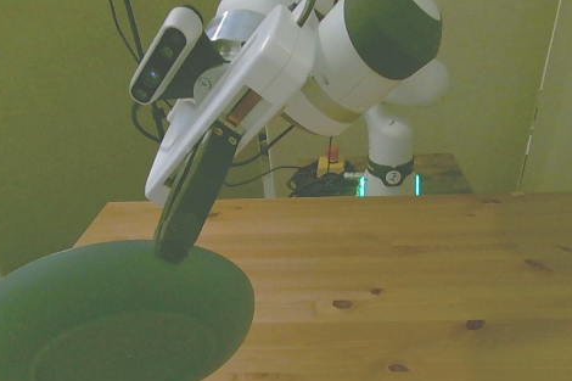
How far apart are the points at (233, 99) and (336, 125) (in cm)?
18.4
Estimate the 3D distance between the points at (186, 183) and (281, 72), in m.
0.093
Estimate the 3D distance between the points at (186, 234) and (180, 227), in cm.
0.6
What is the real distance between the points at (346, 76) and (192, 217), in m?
0.220
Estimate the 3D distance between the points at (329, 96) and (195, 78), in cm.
12.8
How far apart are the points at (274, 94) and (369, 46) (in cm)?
15.9
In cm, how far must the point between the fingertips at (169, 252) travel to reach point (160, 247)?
0.7
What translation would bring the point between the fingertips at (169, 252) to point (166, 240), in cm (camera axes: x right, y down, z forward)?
0.0, -0.8, -0.7
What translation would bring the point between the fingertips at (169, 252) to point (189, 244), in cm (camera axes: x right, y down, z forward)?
1.2, -0.5, 0.2
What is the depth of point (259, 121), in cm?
32.3
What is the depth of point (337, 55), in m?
0.440
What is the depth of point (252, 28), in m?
0.377
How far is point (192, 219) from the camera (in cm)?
30.2
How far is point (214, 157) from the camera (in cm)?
32.3
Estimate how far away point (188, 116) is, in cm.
40.4
